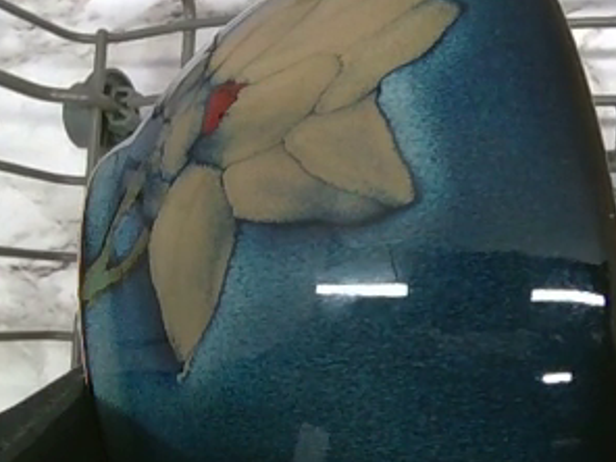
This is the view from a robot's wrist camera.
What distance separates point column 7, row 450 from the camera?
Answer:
9.8 centimeters.
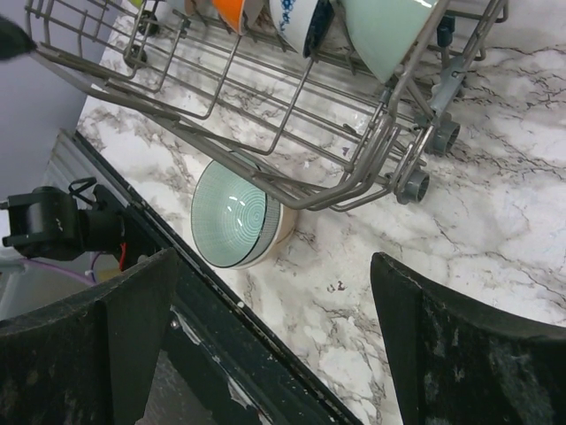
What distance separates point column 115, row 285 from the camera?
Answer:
10.3 centimeters.
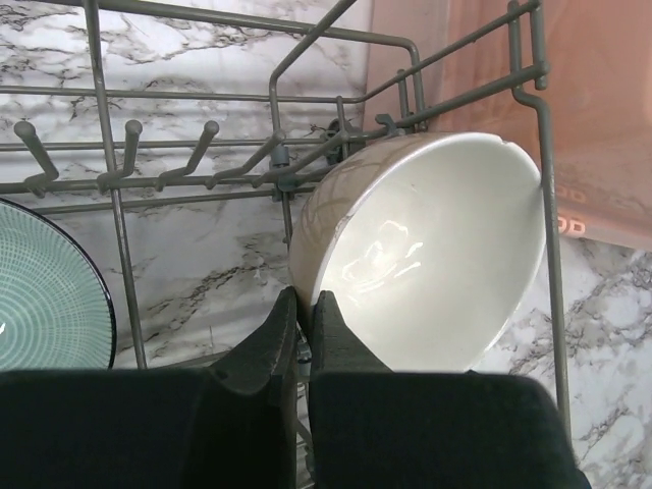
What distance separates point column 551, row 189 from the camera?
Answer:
15.2 centimeters.
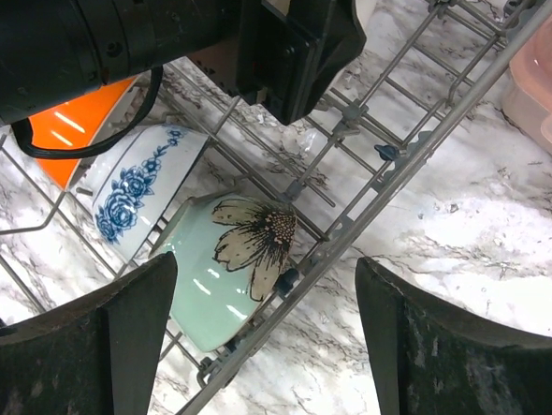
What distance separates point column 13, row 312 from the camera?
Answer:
47.3 centimeters.
